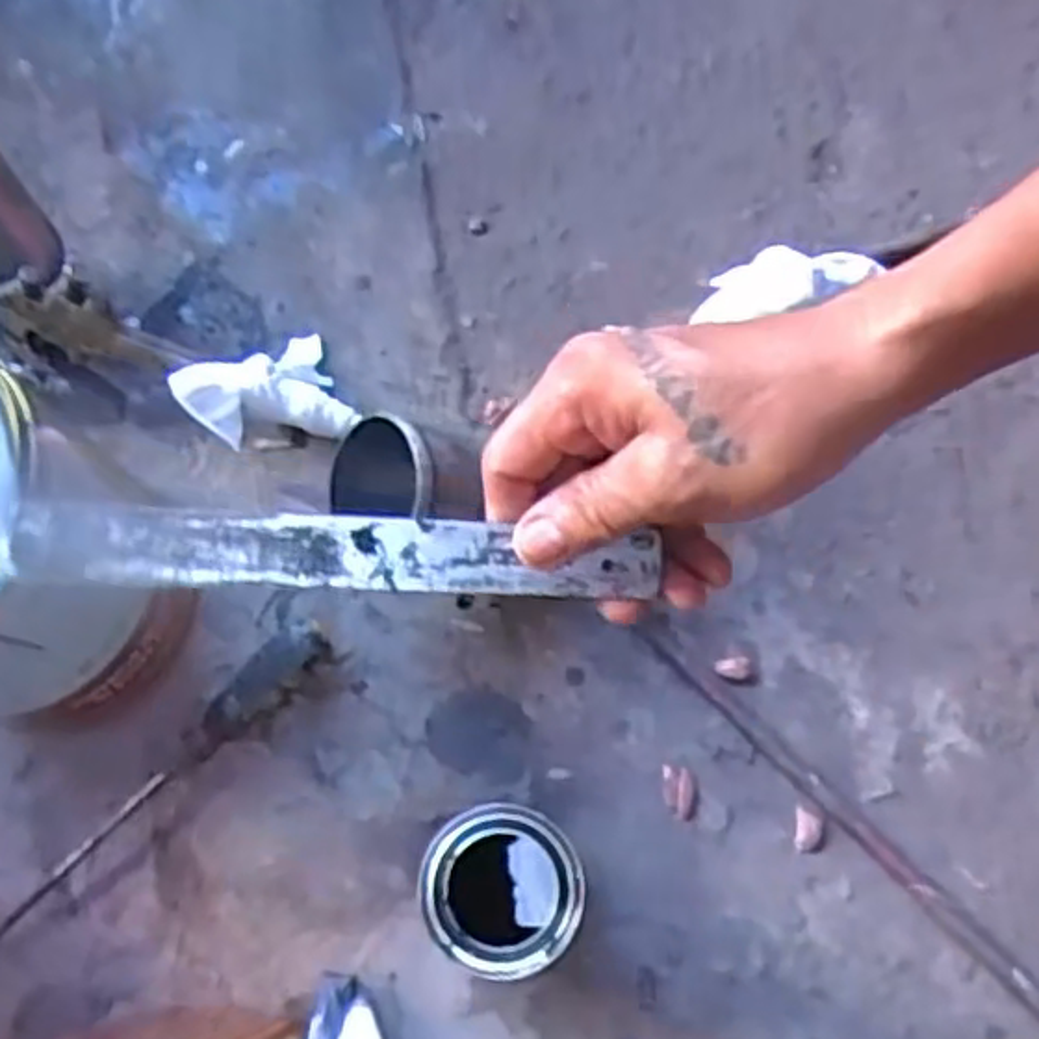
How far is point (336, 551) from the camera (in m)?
0.350
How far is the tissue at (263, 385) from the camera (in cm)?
67.9
